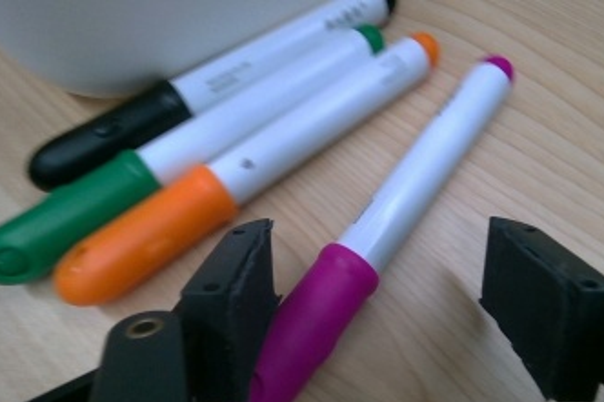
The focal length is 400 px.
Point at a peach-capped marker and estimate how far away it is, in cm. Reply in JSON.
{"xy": [113, 259], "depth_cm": 9.6}
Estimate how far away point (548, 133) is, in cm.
13.6
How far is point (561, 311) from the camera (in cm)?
6.6
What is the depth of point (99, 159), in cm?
10.9
